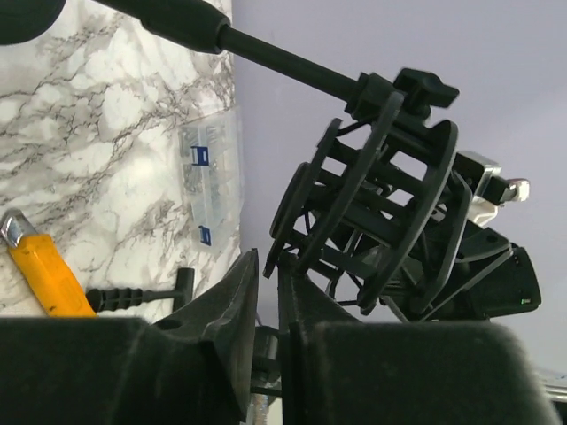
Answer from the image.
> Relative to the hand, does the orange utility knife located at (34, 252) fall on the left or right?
Should be left.
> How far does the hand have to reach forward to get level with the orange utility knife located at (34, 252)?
Close to 5.3 centimeters.
